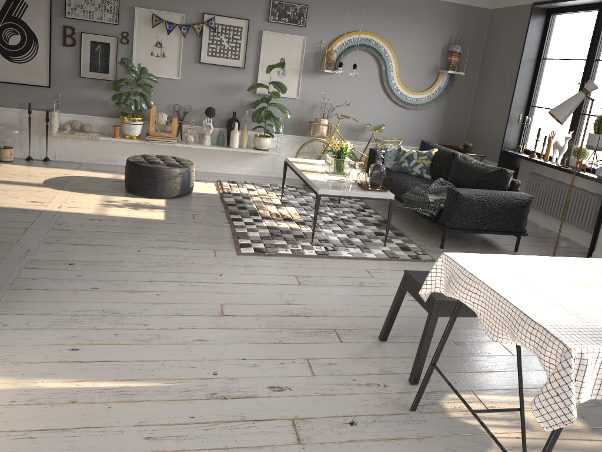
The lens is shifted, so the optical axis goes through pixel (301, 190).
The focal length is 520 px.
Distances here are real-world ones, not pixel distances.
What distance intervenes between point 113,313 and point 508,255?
2164 mm

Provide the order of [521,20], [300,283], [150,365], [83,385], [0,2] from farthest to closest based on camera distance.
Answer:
1. [521,20]
2. [0,2]
3. [300,283]
4. [150,365]
5. [83,385]

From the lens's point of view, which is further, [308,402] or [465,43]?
[465,43]

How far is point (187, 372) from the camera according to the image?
8.30ft

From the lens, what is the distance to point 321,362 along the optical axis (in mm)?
2773

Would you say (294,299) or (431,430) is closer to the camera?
(431,430)

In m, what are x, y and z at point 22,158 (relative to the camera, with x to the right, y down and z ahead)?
(-3.41, -0.40, 6.36)

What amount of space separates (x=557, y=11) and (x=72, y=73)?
19.4 feet

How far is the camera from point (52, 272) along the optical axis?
11.2 feet

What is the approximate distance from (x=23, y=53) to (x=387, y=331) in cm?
541

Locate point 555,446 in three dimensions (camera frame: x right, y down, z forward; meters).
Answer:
(1.15, 1.15, 2.34)

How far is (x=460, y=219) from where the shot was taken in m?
4.86

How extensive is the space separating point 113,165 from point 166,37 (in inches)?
68.4

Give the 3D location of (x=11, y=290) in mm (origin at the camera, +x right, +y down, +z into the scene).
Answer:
(-1729, 597, 3106)

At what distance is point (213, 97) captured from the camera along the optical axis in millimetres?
6730

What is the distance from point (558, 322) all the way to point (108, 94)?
5.93 meters

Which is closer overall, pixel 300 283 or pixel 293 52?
pixel 300 283

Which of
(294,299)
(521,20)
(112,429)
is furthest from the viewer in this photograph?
(521,20)

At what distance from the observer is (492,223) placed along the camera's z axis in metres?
4.93

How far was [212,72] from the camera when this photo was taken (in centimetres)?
665

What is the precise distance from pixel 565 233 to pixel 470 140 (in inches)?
81.6

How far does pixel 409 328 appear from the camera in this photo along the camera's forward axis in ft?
10.8

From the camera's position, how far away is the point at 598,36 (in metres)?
5.63
